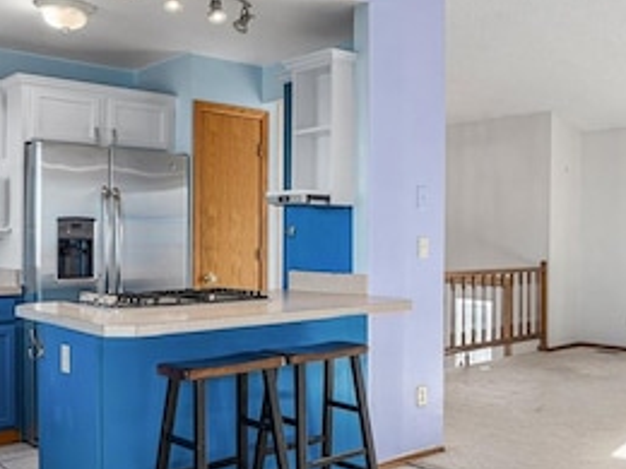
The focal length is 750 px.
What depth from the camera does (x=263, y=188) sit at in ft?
18.6

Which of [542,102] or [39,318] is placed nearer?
[39,318]

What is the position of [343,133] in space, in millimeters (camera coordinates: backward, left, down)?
(-4021, -174, -539)

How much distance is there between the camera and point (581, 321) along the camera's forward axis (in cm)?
798

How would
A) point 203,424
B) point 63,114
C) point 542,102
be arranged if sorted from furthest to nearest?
point 542,102, point 63,114, point 203,424

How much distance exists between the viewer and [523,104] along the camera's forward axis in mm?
7468

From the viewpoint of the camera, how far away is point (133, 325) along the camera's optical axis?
274 centimetres

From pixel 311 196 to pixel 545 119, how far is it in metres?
4.32

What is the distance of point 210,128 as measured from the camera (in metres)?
5.39

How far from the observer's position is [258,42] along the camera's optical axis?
16.0 feet

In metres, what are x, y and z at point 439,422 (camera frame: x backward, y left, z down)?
(-4.24, -0.73, 1.07)

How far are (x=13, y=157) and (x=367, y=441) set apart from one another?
9.54ft

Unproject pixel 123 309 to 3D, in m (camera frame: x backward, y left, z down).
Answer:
(-3.05, 0.71, 0.29)

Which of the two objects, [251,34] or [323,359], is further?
[251,34]

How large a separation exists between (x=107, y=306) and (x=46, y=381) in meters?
0.51

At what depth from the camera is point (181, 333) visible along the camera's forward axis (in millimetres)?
3144

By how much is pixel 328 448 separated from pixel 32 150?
2.54 meters

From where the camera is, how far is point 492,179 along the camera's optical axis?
8161 millimetres

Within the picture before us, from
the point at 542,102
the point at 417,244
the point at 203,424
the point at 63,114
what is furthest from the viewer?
the point at 542,102

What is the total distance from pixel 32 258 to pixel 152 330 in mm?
2165

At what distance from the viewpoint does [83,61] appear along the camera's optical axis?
5464mm

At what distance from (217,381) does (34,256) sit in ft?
5.78
